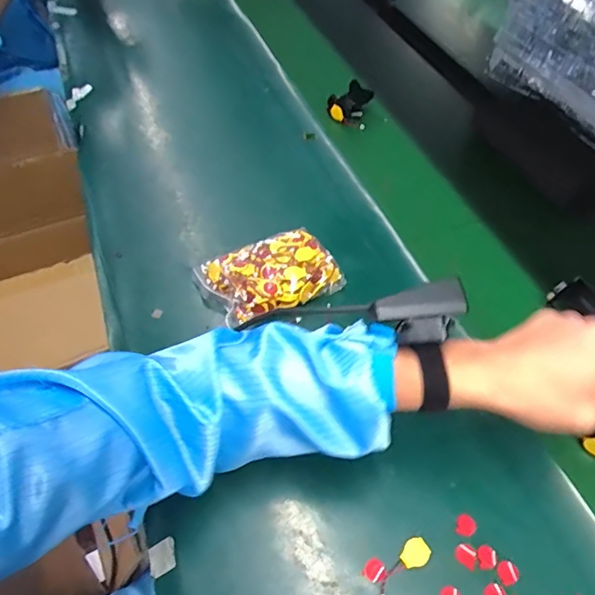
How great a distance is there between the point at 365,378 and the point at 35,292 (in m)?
0.616

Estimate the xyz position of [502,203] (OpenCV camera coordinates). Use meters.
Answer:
(0.290, -0.133, 0.670)

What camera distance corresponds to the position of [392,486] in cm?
41.2

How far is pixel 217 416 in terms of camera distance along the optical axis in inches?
13.05

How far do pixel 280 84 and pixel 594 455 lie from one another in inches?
26.10

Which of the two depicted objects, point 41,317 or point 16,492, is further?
point 41,317

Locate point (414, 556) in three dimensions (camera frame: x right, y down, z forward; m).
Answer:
(0.095, 0.209, 0.380)

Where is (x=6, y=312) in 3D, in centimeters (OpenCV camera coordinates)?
(-43.6, 2.3, 73.2)

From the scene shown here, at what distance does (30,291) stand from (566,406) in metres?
0.725

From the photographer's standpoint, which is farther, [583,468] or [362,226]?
[362,226]

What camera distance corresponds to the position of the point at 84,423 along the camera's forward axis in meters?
0.281

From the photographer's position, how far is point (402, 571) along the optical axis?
376 mm

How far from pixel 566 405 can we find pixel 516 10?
706 millimetres

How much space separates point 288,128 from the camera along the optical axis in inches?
27.60

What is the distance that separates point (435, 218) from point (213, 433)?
0.460 m

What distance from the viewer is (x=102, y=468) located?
286 mm

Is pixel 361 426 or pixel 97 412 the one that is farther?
pixel 361 426

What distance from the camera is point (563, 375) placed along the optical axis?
329 mm

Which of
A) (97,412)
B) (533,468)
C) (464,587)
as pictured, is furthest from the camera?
(533,468)

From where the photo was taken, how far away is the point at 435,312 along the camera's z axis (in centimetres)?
34.3

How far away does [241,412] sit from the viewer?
13.11 inches

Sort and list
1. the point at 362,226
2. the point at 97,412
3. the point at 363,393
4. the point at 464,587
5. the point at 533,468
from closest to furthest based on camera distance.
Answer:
the point at 97,412 < the point at 363,393 < the point at 464,587 < the point at 533,468 < the point at 362,226

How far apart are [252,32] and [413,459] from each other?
0.736 metres
